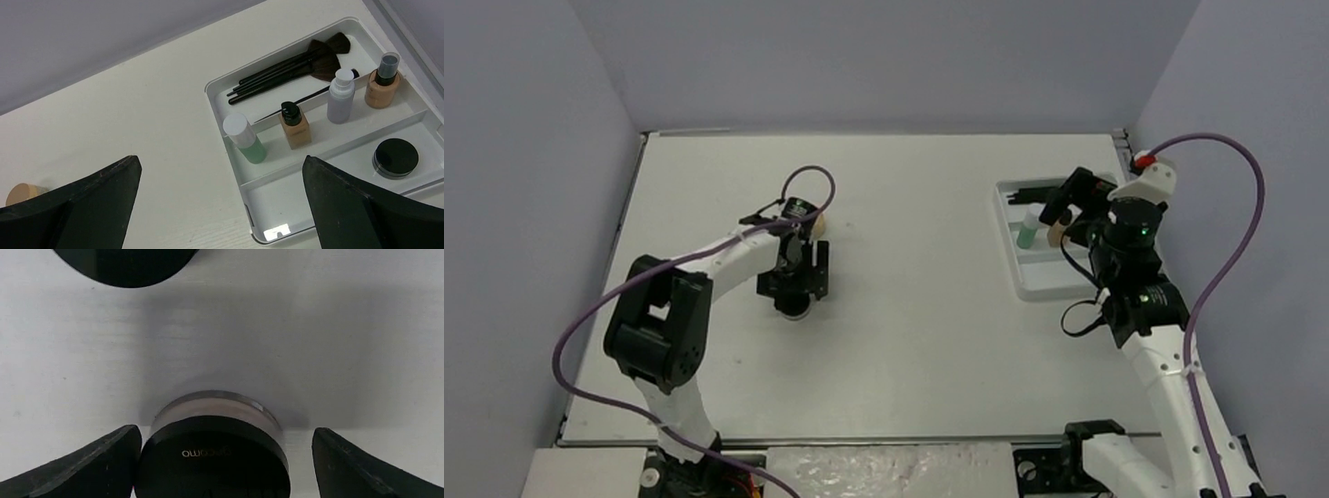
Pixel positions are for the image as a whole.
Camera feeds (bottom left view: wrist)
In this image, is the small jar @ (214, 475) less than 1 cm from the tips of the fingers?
Nope

